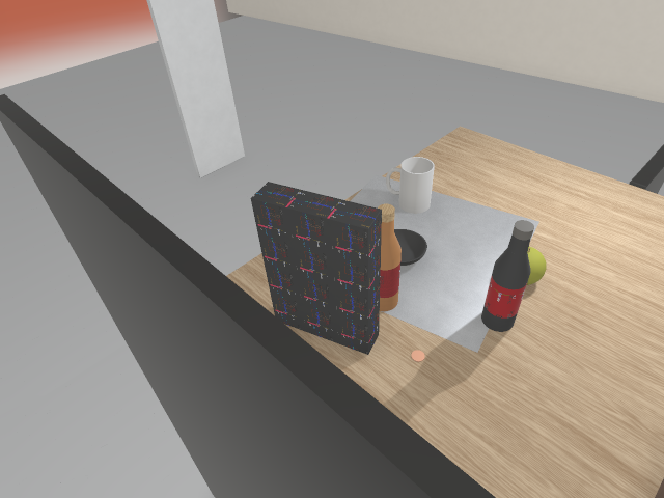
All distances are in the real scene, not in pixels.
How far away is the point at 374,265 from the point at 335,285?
0.080 metres

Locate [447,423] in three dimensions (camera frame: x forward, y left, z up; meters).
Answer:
(0.739, -0.185, -0.279)

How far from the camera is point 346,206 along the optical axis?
2.256 feet

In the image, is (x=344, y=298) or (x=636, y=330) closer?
(x=344, y=298)

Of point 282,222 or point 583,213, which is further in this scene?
point 583,213

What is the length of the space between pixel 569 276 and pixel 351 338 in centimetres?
48.9

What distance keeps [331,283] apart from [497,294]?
29.7cm

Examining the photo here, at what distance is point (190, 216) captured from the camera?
8.240 feet

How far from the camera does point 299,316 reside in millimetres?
868

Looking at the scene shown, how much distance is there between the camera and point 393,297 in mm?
899

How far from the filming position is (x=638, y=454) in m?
0.687

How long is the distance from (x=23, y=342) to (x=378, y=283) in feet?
5.918

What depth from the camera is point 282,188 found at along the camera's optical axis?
0.733 meters

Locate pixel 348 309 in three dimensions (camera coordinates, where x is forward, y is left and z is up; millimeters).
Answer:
(785, -27, -103)

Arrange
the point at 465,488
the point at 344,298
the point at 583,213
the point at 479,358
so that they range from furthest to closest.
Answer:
the point at 583,213 > the point at 479,358 > the point at 344,298 > the point at 465,488

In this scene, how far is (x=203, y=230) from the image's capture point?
2410 millimetres

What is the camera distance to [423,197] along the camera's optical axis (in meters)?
1.121
